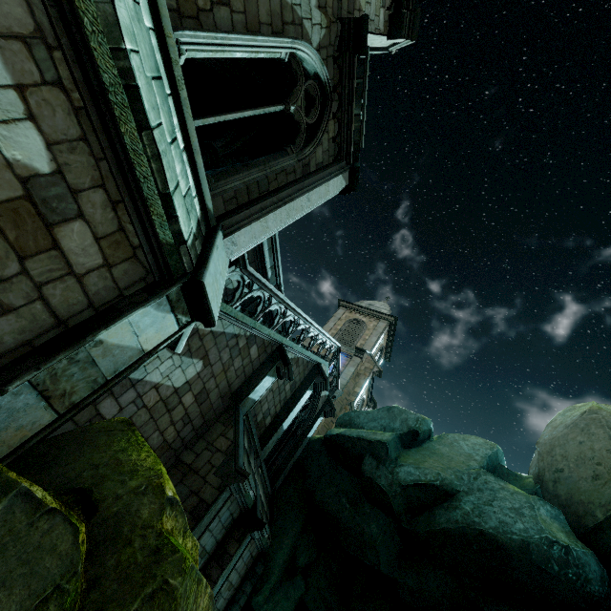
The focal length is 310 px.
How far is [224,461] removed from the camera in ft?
23.9

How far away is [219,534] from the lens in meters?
8.42

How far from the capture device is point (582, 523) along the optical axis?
7.81 meters

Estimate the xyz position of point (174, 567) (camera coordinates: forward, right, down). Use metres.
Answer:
(2.66, -1.14, 2.29)

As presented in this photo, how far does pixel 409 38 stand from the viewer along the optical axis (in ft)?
29.1

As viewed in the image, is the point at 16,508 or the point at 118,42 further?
the point at 118,42

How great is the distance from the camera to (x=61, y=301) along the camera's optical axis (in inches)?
124

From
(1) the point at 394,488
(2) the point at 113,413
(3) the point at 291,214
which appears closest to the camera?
(2) the point at 113,413

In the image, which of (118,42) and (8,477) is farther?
(118,42)

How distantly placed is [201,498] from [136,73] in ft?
24.5

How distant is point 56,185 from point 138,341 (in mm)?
1784

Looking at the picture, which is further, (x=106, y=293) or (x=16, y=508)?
(x=106, y=293)

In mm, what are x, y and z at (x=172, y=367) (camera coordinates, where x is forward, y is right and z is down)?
(6527, -2846, 1316)

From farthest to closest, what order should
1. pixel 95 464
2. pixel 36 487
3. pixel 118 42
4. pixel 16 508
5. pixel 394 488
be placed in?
pixel 394 488, pixel 95 464, pixel 118 42, pixel 36 487, pixel 16 508

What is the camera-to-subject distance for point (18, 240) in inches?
107

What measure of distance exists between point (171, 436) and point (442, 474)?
27.8 ft

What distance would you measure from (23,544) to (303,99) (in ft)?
26.1

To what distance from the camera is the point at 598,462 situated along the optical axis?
8.16 m

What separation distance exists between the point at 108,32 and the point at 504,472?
14122mm

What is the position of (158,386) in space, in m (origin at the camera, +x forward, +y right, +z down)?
(6.36, -3.05, 1.68)

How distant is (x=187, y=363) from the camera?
688 cm

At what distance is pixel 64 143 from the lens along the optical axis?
2.79 metres

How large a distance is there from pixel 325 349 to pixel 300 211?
18073mm
